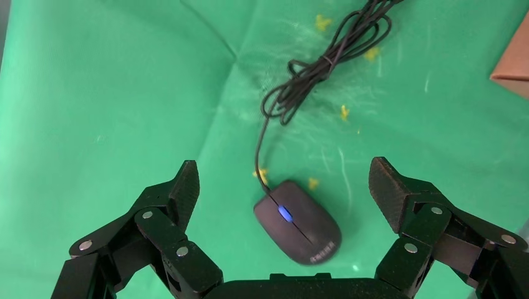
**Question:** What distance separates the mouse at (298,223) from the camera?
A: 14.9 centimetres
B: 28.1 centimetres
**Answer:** B

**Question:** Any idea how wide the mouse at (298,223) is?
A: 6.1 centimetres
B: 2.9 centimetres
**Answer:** A

